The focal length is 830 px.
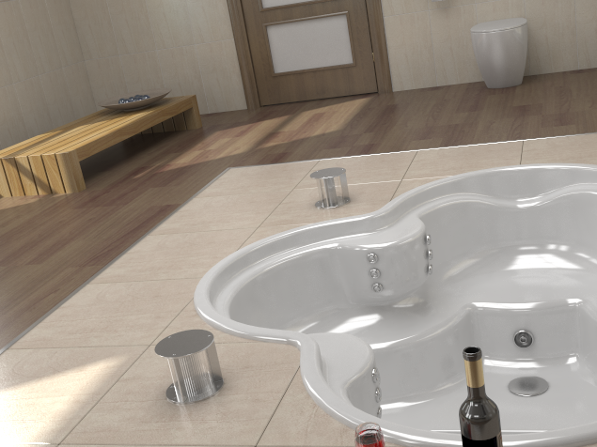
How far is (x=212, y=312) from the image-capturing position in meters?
2.53

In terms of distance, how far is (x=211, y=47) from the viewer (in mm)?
5984

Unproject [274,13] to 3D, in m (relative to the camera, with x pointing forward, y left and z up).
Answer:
(5.79, 0.17, 1.44)

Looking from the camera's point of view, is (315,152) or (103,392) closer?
(103,392)

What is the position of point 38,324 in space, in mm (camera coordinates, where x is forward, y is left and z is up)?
(2732, 851, -331)

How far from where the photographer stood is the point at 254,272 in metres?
2.99

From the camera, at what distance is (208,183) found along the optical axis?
13.6ft

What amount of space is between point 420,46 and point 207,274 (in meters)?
3.25

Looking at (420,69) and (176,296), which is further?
(420,69)

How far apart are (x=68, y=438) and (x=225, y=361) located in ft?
1.50

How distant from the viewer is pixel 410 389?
10.1 ft

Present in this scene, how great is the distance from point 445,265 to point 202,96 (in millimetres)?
3183

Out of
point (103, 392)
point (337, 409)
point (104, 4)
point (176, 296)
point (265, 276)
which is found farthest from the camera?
point (104, 4)

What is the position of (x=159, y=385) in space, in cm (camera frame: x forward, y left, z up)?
(217, 36, -42)

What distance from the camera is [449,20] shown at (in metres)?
5.47

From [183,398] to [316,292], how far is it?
1.18 metres

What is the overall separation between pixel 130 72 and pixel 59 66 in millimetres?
510

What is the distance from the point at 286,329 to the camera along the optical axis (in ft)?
10.2

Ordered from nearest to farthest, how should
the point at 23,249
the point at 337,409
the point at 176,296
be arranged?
the point at 337,409
the point at 176,296
the point at 23,249

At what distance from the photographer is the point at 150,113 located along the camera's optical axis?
5.19 meters

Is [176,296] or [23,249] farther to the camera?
[23,249]

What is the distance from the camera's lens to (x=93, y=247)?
11.3 ft

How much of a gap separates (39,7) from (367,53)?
2271 mm
